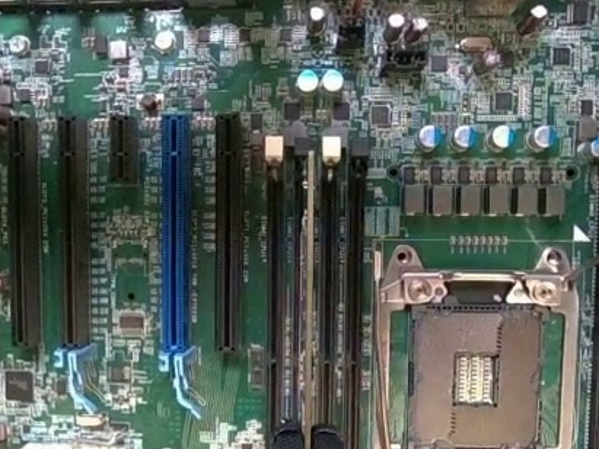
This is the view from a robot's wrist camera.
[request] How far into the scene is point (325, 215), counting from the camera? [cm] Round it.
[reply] 22 centimetres
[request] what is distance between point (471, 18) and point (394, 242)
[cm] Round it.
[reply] 9 centimetres
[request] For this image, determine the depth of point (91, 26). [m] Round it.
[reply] 0.23 metres
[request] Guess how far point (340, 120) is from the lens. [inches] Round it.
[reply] 9 inches
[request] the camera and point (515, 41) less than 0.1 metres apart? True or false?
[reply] false
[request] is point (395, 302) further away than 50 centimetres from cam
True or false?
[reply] false
